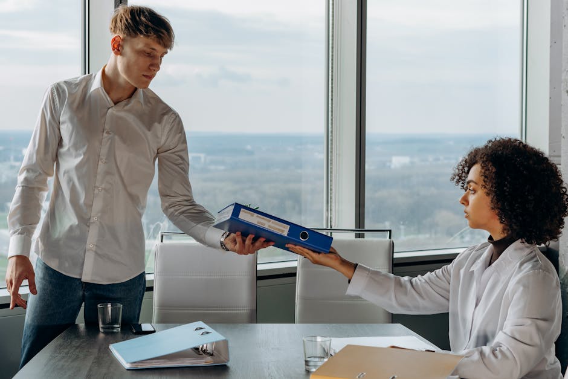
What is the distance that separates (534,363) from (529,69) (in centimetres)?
340

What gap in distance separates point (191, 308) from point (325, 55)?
1.91 metres

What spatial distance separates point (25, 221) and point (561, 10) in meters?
3.20

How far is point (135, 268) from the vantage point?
211cm

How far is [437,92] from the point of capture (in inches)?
159

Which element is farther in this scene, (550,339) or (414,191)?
(414,191)

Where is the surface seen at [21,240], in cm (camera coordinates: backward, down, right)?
(-190, 16, -85)

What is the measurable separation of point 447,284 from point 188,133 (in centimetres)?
190

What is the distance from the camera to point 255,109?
355 cm

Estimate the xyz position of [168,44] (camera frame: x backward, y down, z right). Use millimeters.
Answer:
(-2135, -527, -418)

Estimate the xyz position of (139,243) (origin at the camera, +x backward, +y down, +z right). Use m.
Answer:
(-2.14, 0.20, -0.53)

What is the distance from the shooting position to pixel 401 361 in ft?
4.57

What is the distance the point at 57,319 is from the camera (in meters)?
1.94

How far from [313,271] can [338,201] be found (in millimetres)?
1173

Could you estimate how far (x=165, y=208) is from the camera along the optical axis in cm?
235

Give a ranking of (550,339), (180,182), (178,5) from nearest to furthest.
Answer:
(550,339) → (180,182) → (178,5)

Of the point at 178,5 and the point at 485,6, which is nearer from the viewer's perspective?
the point at 178,5

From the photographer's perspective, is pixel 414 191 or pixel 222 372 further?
pixel 414 191

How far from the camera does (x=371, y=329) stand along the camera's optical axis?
2033 millimetres

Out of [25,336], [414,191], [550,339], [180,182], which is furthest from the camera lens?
[414,191]

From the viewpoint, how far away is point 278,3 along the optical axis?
3.53 meters

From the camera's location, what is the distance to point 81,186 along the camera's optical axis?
6.72 feet

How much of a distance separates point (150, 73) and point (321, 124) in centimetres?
177
